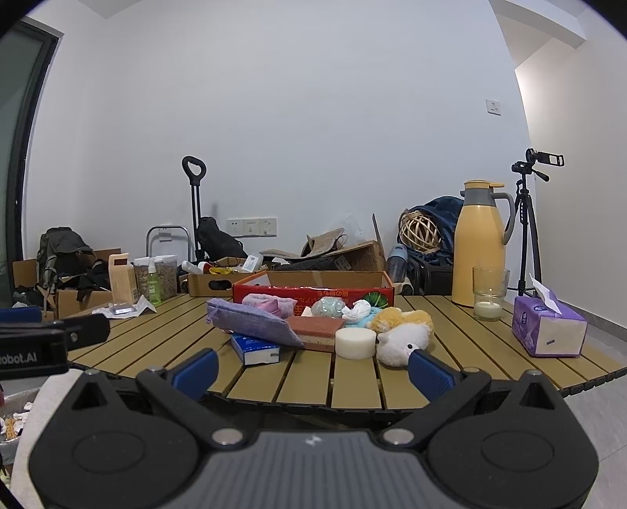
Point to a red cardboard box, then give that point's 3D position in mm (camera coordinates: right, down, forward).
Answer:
(314, 292), at (-1, 17, 558)

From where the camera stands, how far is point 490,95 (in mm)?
1121

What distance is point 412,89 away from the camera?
117.6 centimetres

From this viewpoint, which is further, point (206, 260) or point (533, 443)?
point (206, 260)

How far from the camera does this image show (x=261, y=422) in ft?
0.957

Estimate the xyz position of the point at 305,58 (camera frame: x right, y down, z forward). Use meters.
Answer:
(-0.048, -1.180, 1.197)

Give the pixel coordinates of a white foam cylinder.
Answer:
(355, 343)

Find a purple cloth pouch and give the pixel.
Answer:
[255,325]

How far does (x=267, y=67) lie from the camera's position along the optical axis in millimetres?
1222

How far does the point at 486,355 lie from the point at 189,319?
0.579 meters

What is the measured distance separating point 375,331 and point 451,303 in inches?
13.56

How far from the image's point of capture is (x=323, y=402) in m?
0.295

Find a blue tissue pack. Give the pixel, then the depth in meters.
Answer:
(255,349), 0.377 meters

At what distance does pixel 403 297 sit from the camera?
766 mm

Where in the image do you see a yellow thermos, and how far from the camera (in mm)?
(480, 243), 597 mm

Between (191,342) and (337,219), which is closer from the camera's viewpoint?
(191,342)

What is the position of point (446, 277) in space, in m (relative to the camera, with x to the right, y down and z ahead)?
(0.378, -0.017, 0.781)

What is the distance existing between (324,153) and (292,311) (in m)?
1.013

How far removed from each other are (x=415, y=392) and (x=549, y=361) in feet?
0.775

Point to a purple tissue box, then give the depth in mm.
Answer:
(549, 327), 321 mm

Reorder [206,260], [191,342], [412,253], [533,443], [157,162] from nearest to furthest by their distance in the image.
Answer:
[533,443], [191,342], [412,253], [206,260], [157,162]

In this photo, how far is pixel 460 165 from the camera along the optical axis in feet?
4.011

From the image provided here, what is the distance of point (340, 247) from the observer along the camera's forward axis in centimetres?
111.4
